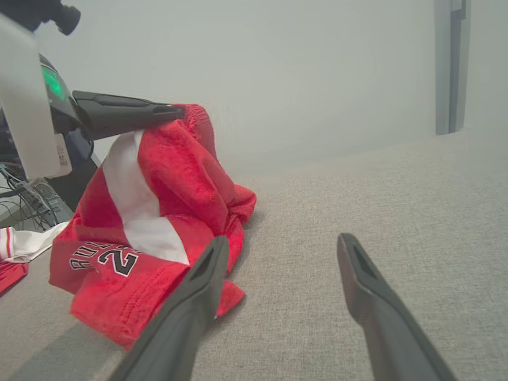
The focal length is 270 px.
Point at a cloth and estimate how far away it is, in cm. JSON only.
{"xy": [163, 202], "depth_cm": 22.5}
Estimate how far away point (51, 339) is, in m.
0.248
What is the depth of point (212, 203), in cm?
23.4
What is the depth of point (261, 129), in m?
0.691
